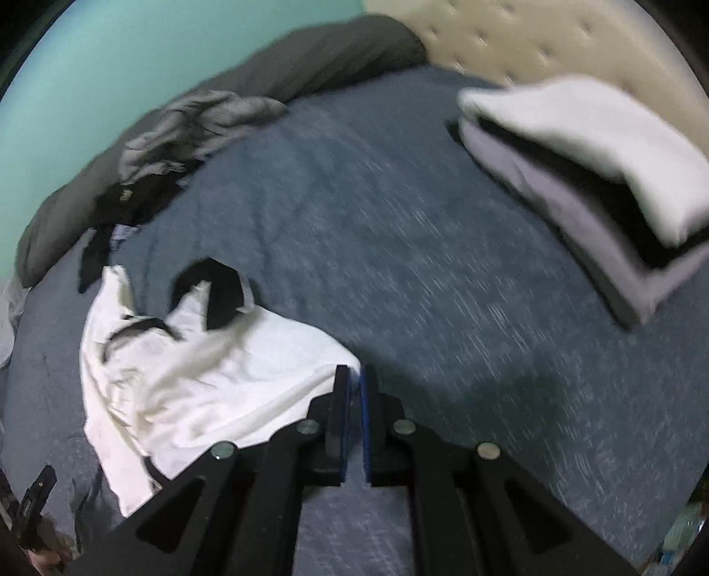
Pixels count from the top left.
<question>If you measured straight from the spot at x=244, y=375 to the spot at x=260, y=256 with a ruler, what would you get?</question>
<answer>~0.168 m</answer>
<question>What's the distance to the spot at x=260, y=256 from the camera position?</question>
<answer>~0.314 m</answer>
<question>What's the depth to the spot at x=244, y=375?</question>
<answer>~0.192 m</answer>
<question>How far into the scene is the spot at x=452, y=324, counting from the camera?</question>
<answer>~0.219 m</answer>
